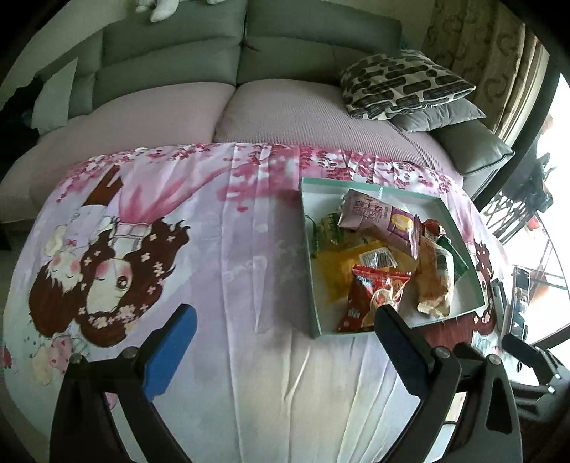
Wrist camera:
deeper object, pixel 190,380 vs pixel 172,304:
pixel 172,304
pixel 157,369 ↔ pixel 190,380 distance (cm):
16
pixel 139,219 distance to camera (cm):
28
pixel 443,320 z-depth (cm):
24
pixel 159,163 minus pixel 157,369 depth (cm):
28
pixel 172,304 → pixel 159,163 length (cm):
28
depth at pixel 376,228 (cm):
24
